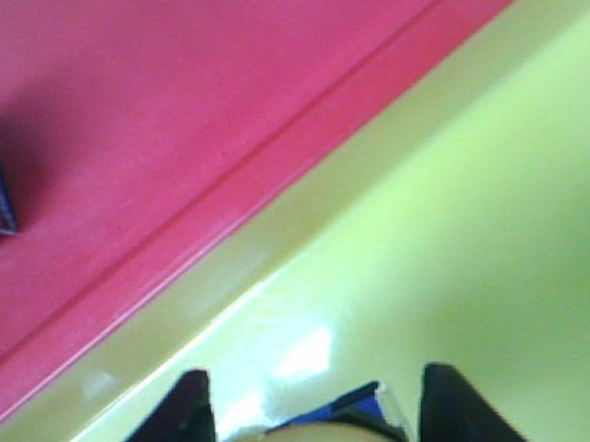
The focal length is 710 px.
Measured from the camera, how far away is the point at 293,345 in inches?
8.92

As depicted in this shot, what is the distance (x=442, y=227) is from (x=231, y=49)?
93mm

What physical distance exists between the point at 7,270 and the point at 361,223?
122 mm

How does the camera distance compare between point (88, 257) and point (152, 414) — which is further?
point (88, 257)

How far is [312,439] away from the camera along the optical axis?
87 millimetres

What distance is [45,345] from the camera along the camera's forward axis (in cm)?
20.9

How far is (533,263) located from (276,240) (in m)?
0.080

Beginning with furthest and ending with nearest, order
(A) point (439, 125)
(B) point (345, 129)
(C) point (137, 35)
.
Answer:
(C) point (137, 35), (A) point (439, 125), (B) point (345, 129)

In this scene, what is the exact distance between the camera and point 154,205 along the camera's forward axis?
0.789 feet

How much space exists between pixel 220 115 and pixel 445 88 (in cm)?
7.6

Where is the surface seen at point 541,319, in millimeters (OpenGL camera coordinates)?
(76, -30, -215)

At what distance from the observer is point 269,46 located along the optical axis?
9.46 inches

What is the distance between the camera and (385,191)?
0.228m

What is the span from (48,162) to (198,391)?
17.0cm

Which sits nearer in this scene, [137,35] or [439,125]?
[439,125]

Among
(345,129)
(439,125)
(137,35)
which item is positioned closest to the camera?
(345,129)

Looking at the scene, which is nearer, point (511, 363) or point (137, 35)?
point (511, 363)

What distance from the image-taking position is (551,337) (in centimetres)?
21.4

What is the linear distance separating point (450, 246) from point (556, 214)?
3.4 centimetres

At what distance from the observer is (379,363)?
0.726ft

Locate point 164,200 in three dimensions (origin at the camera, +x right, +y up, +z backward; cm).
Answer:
(-4.4, 0.7, -24.0)

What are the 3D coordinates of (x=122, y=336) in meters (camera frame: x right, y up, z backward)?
(-0.051, -0.034, -0.212)

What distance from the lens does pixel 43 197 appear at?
24.8cm
